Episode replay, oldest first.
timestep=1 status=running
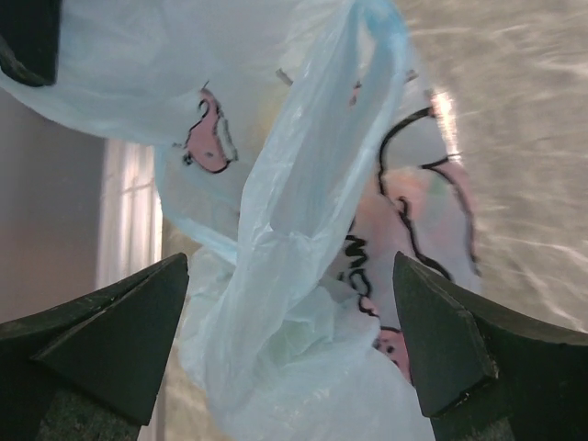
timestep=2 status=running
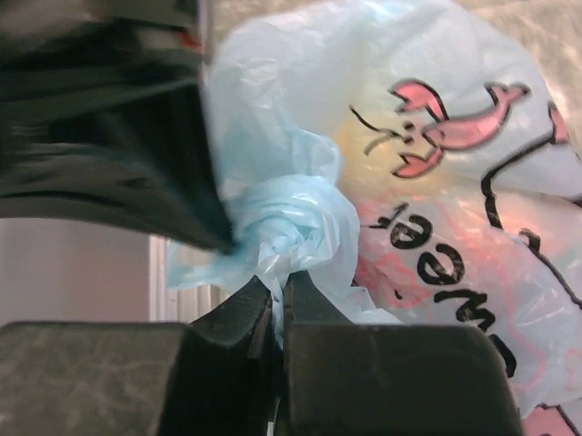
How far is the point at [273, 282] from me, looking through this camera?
11 cm.
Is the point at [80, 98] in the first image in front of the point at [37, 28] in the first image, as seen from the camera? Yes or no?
No.
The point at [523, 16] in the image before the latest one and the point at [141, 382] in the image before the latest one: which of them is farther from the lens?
The point at [523, 16] in the image before the latest one.
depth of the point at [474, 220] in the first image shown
30 cm.
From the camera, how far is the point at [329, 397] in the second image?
3 cm.
